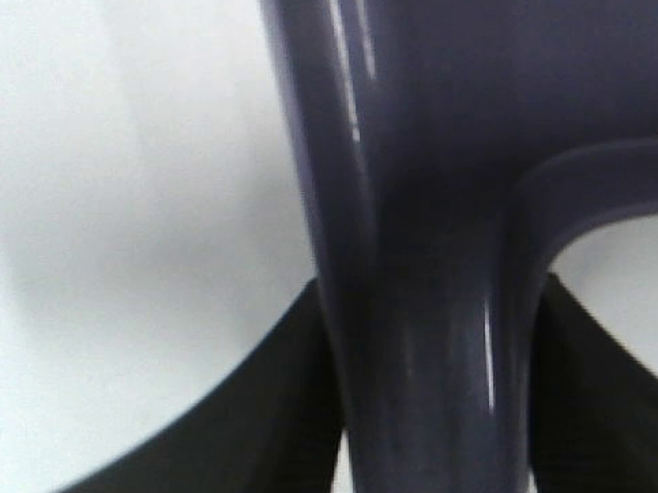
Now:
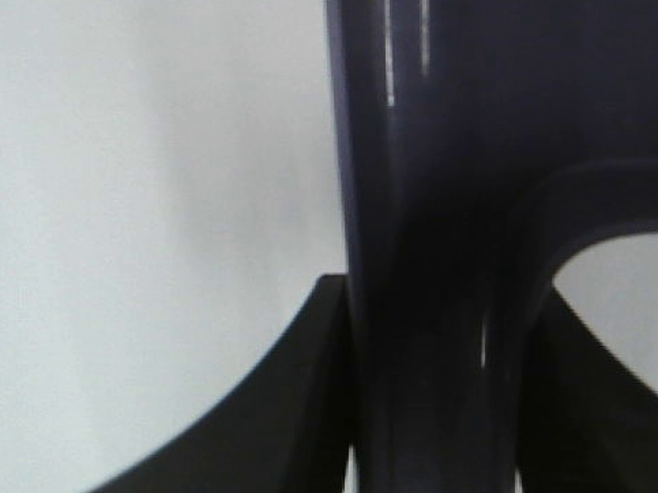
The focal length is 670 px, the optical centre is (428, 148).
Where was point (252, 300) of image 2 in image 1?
[93, 324]
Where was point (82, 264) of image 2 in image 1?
out of view
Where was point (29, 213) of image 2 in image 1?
out of view
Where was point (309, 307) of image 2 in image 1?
on the gripper
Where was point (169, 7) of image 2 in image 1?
out of view
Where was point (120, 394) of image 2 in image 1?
out of view
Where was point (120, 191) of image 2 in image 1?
out of view
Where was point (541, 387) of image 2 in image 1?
on the gripper
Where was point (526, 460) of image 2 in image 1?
on the gripper
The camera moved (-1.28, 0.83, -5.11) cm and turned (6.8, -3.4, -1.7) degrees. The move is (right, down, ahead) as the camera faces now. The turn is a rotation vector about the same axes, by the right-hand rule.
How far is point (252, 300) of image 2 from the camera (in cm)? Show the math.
Same point in image 1: (93, 324)
Lens distortion: small
With the camera's turn undone = (93, 324) rotated by (-6.8, 3.4, 1.7) degrees = (124, 396)
Disparity in x = 124 − 252 = -128 px
Pixels from centre = 124 − 428 = -304 px
Depth = (focal length × move right − pixels from centre × move ahead) / disparity = (670 × (-1.28) − (-304) × (-5.11)) / (-128) = (-857.6 − 1553.44) / (-128) = -2411.04 / (-128) = 18.8 cm
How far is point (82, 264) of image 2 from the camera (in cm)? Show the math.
Same point in image 1: out of view, so can't triangulate
Estimated depth ≈ 19.0 cm
